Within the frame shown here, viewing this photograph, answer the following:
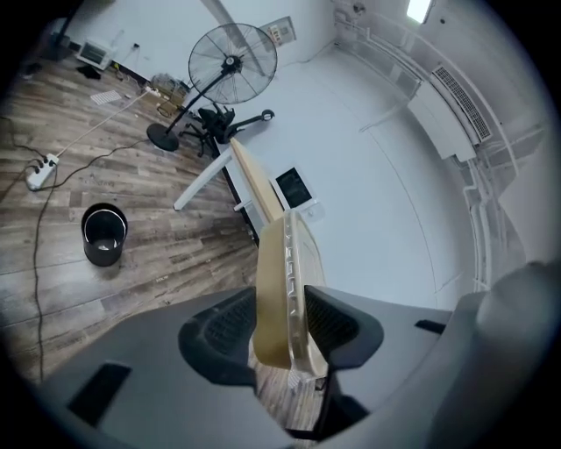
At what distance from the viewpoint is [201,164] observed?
1.669m

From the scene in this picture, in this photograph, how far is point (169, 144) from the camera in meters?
1.176

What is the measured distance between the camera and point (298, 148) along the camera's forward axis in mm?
1827

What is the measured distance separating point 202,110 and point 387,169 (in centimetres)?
270.7

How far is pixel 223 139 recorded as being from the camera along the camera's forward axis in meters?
1.685

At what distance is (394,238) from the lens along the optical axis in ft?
5.018

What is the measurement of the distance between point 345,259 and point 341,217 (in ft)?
1.869

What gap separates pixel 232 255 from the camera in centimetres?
143.5

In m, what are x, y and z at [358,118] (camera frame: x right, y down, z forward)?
(1.193, -1.587, 1.583)

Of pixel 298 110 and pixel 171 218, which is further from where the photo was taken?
pixel 298 110

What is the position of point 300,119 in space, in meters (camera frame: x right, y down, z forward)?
(0.298, -1.608, 1.795)

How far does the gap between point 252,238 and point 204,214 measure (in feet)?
2.648

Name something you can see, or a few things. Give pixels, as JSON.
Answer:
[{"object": "standing fan", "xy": [232, 62]}, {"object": "bin", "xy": [103, 234]}, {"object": "container", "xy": [283, 281]}]

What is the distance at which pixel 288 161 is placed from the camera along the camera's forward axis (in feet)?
6.128

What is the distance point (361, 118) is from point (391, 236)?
1.813 meters

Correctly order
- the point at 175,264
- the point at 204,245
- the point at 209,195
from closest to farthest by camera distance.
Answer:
the point at 175,264 < the point at 204,245 < the point at 209,195

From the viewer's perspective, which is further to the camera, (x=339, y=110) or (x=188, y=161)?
(x=339, y=110)

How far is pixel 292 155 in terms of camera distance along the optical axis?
1853mm
